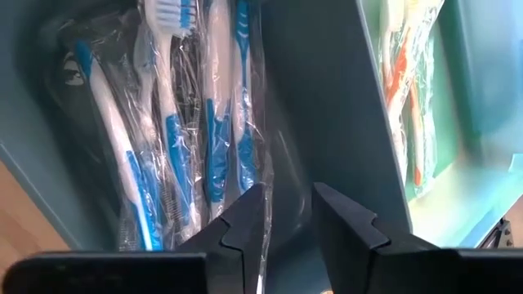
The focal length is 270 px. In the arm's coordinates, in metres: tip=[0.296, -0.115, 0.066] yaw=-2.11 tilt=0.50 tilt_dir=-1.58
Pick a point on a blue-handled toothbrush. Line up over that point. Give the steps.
Blue-handled toothbrush: pixel (242, 106)
Where the gripper would land: (253, 172)
Gap right in the image ≈ -0.005 m
Gap up in the image ≈ 0.036 m
Image right, in the arm's axes = (cos(yaw), sin(yaw)) = (cos(-2.11), sin(-2.11)) = (-0.513, -0.858)
Image up, in the arm's axes = (-sin(yaw), cos(yaw)) = (0.858, -0.513)
Move = gap right · image right + gap up · image up = -0.005 · (-0.513, -0.858) + 0.036 · (0.858, -0.513) = (0.033, -0.014) m
Target = tip + move = (0.296, -0.115) + (0.033, -0.014) = (0.329, -0.129) m
Distance to move = √(0.033² + (-0.014)²) = 0.036 m
Lined up before the move (within 0.02 m)? 0.036 ≥ 0.02, so no
